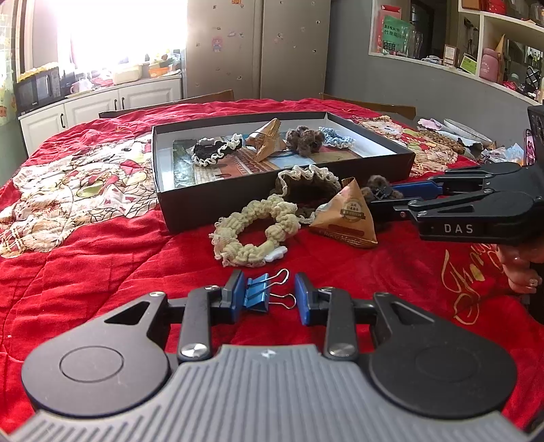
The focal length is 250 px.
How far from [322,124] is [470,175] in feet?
1.05

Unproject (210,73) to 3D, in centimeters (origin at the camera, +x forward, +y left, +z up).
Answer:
(125.4, 33.7, 81.2)

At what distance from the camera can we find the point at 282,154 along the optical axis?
1.124 feet

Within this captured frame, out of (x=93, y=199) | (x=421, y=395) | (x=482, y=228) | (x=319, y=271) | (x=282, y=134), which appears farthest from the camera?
(x=282, y=134)

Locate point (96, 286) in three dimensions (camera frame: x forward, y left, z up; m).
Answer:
(0.149, 0.127, -0.051)

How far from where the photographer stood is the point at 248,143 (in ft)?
1.05

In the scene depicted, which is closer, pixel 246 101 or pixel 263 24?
pixel 246 101

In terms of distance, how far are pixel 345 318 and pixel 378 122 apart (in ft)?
2.04

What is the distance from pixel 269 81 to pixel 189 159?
4.339ft

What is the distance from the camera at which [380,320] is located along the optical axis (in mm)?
77

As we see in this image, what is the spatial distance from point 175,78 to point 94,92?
609 millimetres

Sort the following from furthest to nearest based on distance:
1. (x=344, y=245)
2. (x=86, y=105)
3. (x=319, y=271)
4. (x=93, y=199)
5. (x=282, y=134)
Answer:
(x=86, y=105)
(x=282, y=134)
(x=93, y=199)
(x=344, y=245)
(x=319, y=271)

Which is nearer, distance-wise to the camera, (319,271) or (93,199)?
(319,271)

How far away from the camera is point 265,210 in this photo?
0.20m

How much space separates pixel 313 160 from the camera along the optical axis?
330 mm

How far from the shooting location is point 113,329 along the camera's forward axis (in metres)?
0.06

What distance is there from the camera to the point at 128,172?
29.6cm

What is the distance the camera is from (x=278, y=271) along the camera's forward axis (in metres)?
0.18

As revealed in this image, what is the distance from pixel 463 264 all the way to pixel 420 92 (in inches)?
44.64

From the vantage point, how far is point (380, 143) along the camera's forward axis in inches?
13.93

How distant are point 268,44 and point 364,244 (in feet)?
4.90

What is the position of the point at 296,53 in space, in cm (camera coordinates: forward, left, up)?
(134.5, -16.9, 101.8)

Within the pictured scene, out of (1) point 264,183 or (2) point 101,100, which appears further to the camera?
(2) point 101,100
